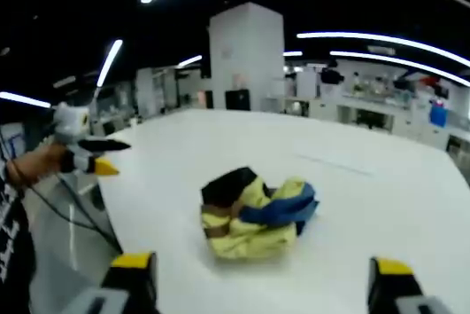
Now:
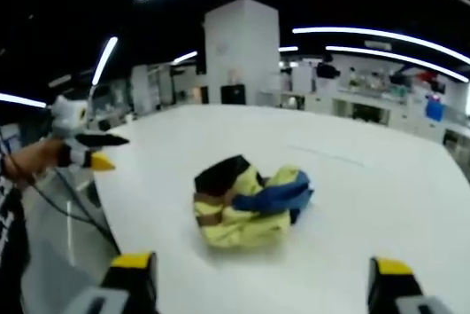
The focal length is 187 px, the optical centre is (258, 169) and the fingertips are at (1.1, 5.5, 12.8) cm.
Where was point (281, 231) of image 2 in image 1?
[287, 244]
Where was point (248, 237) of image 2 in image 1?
[255, 249]
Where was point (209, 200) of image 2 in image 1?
[216, 211]
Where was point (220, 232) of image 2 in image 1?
[227, 244]
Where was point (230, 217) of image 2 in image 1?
[237, 229]
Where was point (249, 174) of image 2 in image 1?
[255, 185]
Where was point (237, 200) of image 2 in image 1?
[244, 211]
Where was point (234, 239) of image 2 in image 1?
[241, 251]
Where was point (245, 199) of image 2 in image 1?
[252, 211]
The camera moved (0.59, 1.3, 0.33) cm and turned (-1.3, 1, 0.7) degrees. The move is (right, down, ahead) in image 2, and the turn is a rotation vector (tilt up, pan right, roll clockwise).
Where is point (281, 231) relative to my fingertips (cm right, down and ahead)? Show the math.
Match in image 1: (287, 244)
Lens distortion: small
Corrected for the turn = (287, 244) rotated by (1.3, -1, -0.7) degrees = (284, 239)
Disparity in y = 239 - 231 = 8 px, too small to triangulate
Depth by eye ≈ 24.4 cm
Right of the camera ≈ 3.0 cm
Down from the camera ≈ 8.5 cm
From the fingertips = (right, down, depth) - fingertips = (3.0, 8.5, 24.4) - (1.1, 5.5, 12.8) = (1.9, 3.0, 11.6) cm
Would closing now pinch that exact spot? no
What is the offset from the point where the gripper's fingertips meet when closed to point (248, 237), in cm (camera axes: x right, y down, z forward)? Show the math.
Match in image 1: (255, 249)
Lens distortion: small
Corrected for the turn = (255, 249) rotated by (1.3, -1, -0.7) degrees = (253, 244)
Disparity in y = 244 - 237 = 7 px, too small to triangulate
Depth by eye ≈ 25.0 cm
Right of the camera ≈ -1.5 cm
Down from the camera ≈ 9.5 cm
From the fingertips = (right, down, depth) - fingertips = (-1.5, 9.5, 25.0) - (1.1, 5.5, 12.8) = (-2.6, 4.0, 12.2) cm
Would closing now pinch that exact spot? no
